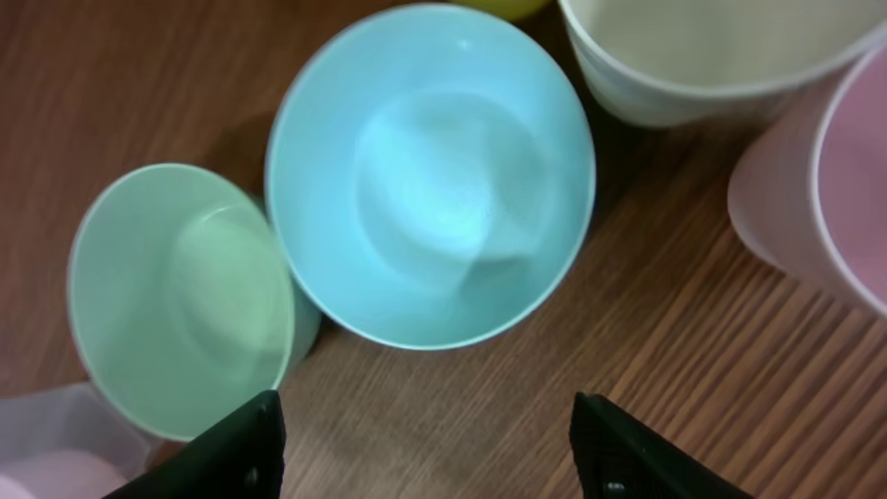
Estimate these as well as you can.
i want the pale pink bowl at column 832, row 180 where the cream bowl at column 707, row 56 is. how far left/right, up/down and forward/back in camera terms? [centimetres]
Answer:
left 4.0, up 4.9 and forward 0.9
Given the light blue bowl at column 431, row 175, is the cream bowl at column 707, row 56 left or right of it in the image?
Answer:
right
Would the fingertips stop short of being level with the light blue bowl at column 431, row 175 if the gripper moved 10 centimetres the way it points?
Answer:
yes
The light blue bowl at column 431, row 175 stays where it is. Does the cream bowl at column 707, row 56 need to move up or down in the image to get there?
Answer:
down
